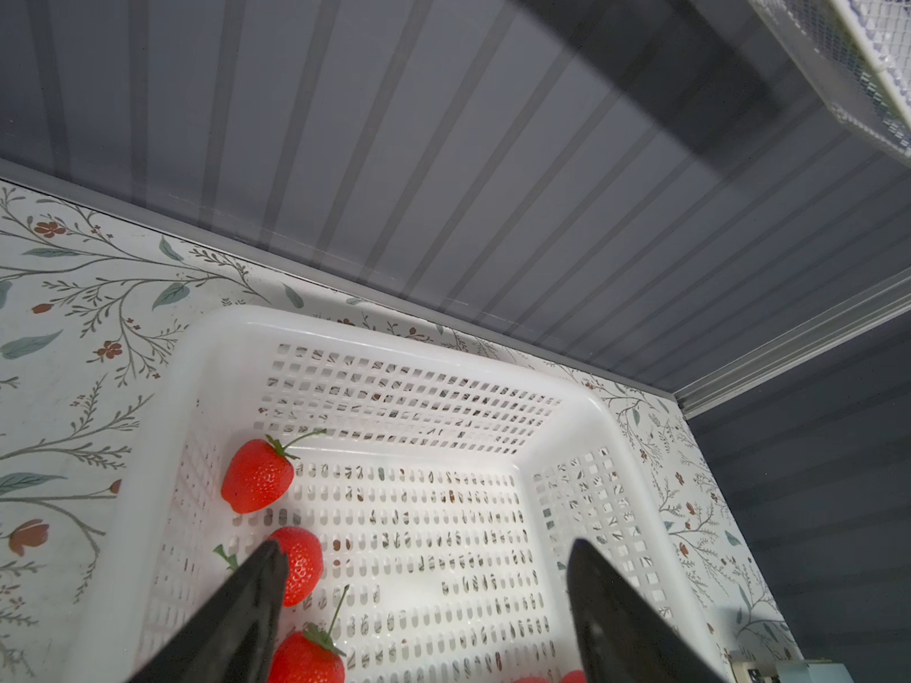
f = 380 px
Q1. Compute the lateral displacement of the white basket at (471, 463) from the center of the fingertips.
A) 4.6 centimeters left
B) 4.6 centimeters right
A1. B

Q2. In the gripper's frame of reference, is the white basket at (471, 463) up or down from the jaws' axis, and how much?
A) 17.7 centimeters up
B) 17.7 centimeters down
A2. B

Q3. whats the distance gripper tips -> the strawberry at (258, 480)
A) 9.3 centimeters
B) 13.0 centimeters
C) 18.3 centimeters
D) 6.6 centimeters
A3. C

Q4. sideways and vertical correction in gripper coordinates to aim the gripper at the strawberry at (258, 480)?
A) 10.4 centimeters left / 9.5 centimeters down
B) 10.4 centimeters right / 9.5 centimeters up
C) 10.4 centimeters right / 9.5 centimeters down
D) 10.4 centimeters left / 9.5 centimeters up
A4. A

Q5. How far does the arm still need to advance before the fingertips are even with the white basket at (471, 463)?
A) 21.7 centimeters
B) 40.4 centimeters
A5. A

